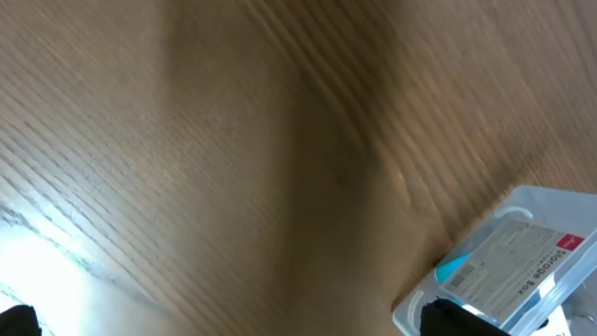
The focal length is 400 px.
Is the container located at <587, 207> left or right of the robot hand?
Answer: right
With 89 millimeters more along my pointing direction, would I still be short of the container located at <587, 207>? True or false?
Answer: true
